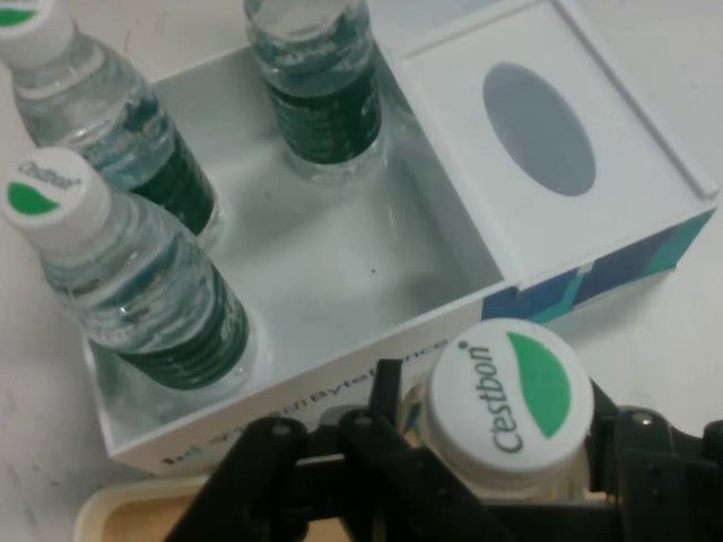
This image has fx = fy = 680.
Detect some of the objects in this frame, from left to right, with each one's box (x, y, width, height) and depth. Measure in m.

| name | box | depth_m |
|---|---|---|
| beige tray | [73, 477, 276, 65] | 0.354 |
| white storage box | [87, 0, 630, 474] | 0.335 |

